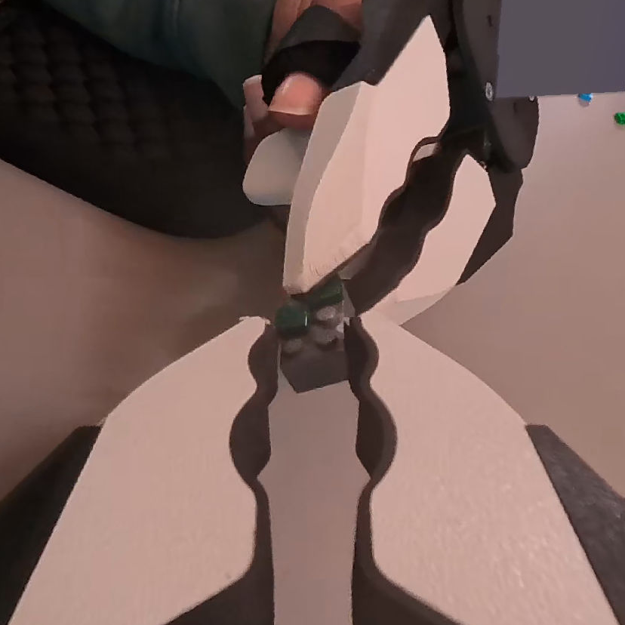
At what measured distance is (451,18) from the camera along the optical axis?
0.20 meters

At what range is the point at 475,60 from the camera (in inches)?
7.69

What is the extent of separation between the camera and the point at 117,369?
0.24 meters

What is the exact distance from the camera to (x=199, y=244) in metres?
0.29

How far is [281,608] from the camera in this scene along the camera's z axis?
7.98 inches

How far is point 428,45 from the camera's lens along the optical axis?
0.18m

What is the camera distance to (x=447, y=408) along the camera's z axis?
0.319 feet

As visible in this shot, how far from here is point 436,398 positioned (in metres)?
0.10

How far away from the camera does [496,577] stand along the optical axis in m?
0.07
